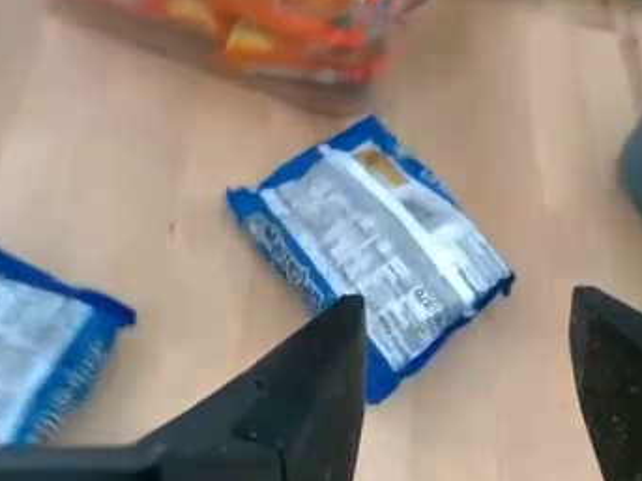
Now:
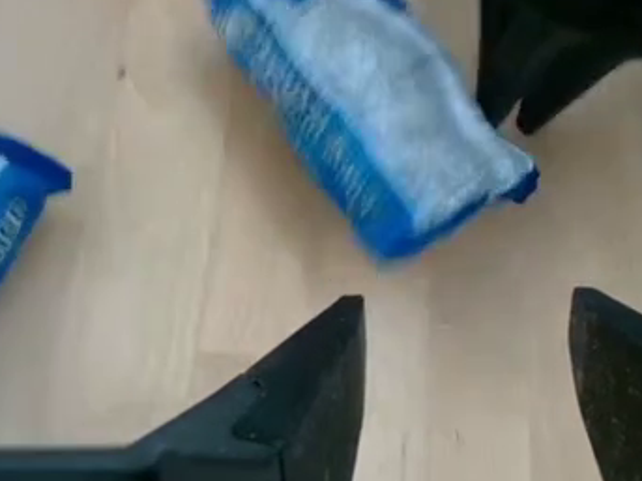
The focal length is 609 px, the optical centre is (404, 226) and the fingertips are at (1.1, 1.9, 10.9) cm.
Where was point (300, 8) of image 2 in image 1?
[306, 178]
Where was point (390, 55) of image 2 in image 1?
[384, 192]
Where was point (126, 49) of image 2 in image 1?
[175, 206]
